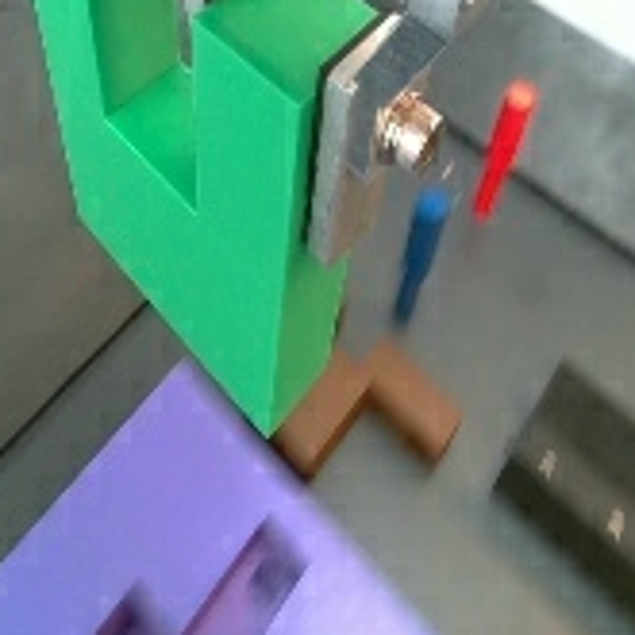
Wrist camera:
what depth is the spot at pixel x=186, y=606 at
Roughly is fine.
33 centimeters

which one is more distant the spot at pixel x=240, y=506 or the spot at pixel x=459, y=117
the spot at pixel x=459, y=117

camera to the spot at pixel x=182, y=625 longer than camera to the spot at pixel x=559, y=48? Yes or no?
no

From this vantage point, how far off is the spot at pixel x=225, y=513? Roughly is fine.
36 centimeters

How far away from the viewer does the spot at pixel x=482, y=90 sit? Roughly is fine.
61 centimeters

